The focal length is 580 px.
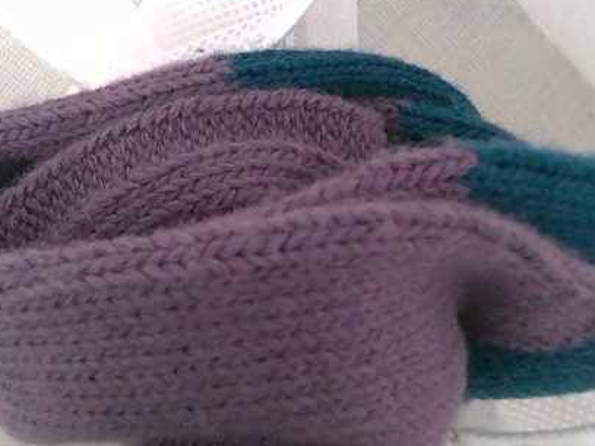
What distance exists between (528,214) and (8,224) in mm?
57

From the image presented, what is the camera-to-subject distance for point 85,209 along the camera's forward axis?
0.06 m

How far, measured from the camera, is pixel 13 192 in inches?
2.50

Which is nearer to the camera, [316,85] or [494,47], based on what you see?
[316,85]

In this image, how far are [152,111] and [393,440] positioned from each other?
0.04m

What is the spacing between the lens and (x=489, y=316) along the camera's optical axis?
0.221ft

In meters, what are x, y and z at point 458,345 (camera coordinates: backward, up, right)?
(-0.066, -0.014, 0.018)

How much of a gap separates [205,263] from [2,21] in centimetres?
8.3

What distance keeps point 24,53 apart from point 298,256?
0.277 ft

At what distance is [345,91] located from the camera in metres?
0.07

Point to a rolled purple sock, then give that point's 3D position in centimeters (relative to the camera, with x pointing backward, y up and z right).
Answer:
(214, 309), at (-5.0, -0.8, -0.7)

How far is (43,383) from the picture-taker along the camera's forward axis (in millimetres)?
55

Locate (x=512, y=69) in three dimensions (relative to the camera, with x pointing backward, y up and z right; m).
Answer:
(-0.131, 0.034, 0.048)

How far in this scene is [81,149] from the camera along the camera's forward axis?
0.205 feet

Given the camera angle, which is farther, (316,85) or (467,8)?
(467,8)

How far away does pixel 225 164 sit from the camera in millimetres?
60

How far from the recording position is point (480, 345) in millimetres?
72

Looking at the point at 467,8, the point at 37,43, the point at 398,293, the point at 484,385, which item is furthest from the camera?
the point at 467,8
